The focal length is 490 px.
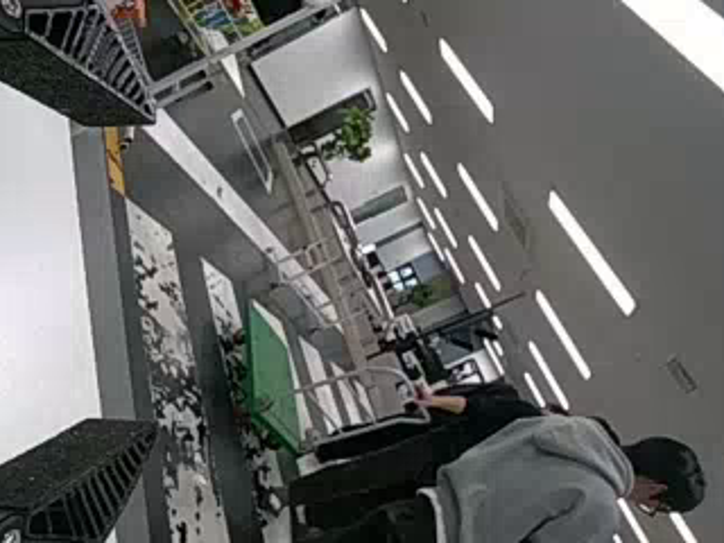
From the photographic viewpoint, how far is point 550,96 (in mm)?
3801

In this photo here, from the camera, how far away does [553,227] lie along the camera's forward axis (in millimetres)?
4953

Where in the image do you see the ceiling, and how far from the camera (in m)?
[668,227], 3.074 m

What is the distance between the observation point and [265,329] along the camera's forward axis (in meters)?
3.175

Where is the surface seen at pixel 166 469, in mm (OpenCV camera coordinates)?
(-745, 754, 1829)

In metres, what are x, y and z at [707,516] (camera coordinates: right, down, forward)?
(3.000, 2.145, 4.400)

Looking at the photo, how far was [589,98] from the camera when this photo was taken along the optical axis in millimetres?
3306

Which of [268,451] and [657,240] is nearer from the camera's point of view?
[268,451]

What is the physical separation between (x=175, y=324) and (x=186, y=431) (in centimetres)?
55.8

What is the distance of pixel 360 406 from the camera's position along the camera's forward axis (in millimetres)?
5828

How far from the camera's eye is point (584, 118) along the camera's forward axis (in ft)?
11.435

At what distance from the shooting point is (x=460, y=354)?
22.567 ft

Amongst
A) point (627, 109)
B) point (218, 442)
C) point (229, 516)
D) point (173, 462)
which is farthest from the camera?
point (627, 109)

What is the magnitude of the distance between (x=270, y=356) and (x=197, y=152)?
1.976 m

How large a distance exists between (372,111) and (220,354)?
4.978 m

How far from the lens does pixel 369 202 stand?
7.073 meters

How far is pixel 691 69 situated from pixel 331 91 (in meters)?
5.171

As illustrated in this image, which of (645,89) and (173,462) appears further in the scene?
(645,89)
